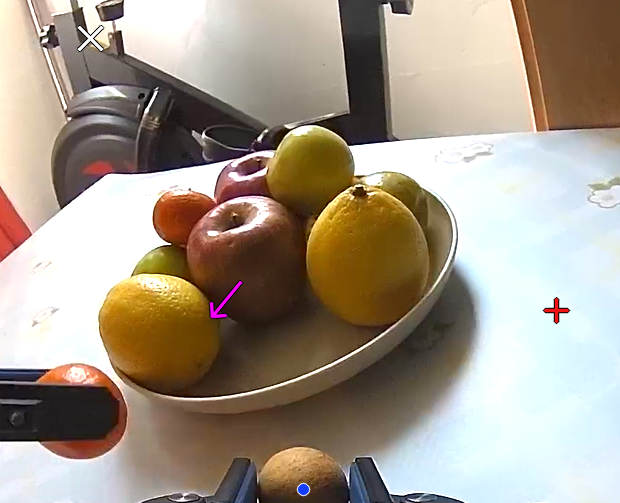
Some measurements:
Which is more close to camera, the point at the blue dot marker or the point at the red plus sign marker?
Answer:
The point at the blue dot marker
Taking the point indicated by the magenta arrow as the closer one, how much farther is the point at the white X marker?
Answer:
73.3cm
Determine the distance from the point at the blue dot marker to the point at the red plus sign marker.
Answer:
16.2cm
